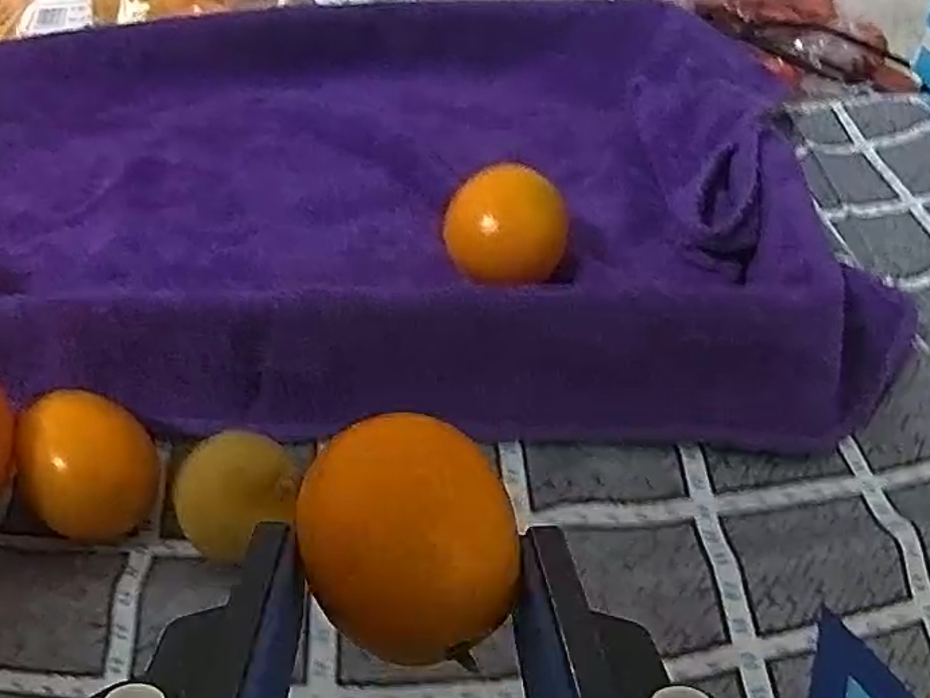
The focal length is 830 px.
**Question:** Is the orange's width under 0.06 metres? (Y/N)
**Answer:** Y

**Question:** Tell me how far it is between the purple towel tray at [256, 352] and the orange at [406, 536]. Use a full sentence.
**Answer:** Measured in 3D, the distance from the purple towel tray to the orange is 0.093 metres.

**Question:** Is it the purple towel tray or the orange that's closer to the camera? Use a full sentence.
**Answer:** Of the purple towel tray and the orange, the lower depth value goes to the orange.

